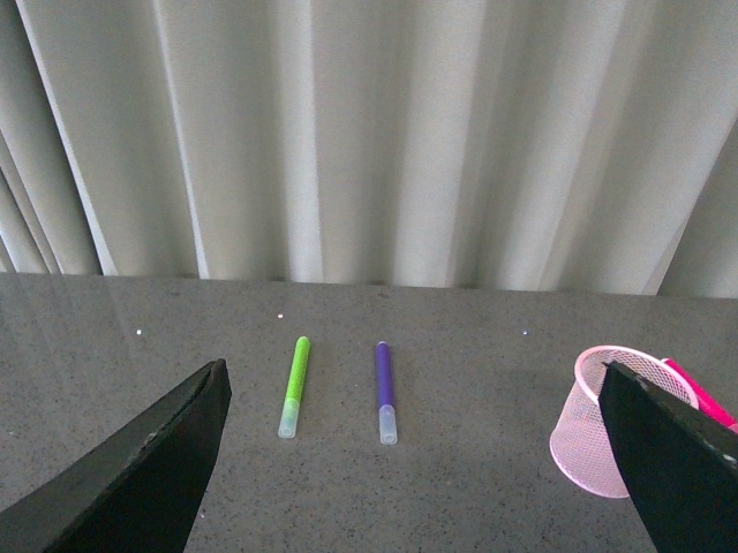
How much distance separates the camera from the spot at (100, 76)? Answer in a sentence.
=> The spot at (100, 76) is at a depth of 51.2 centimeters.
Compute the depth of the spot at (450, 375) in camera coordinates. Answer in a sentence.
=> From the viewpoint of this photo, the spot at (450, 375) is 51.4 centimeters away.
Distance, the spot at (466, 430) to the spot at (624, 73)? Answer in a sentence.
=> The segment joining the spot at (466, 430) and the spot at (624, 73) has a length of 45.2 centimeters.
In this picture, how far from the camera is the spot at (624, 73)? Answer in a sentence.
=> Looking through the camera, the spot at (624, 73) is about 53.8 centimeters away.
